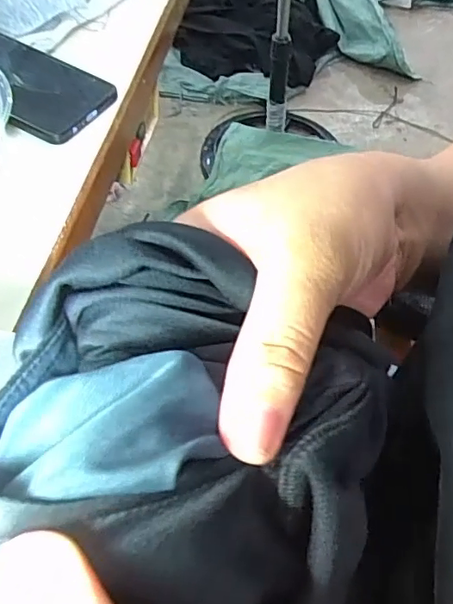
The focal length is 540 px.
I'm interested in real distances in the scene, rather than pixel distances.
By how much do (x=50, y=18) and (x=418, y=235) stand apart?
42.6 centimetres

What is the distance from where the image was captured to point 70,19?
496 mm

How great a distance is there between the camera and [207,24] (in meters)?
1.709

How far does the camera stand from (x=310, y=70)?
66.70 inches

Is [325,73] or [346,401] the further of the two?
[325,73]

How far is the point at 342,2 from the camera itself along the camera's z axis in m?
1.779

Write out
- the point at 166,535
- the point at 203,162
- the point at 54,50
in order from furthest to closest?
the point at 203,162, the point at 54,50, the point at 166,535

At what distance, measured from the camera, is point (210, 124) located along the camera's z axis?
5.292ft

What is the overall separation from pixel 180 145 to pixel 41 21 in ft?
3.528

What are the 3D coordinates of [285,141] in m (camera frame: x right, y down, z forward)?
(0.155, -0.419, 1.387)

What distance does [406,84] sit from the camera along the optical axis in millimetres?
1732

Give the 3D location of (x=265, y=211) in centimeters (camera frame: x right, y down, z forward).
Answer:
(1.3, -3.0, 17.9)

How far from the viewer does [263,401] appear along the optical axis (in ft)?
0.483

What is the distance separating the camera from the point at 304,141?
136.7 cm

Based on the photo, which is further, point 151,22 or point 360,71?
point 360,71

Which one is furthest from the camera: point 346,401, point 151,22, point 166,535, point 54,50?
point 151,22

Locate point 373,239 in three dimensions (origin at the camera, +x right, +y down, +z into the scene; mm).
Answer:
(48, -20, 174)

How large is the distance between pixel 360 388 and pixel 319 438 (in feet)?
0.085

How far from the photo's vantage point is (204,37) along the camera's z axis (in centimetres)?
170.1

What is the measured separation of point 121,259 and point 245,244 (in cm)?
4.2

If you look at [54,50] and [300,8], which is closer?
[54,50]

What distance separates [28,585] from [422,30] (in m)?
2.171

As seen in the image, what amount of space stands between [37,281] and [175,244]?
0.687 ft
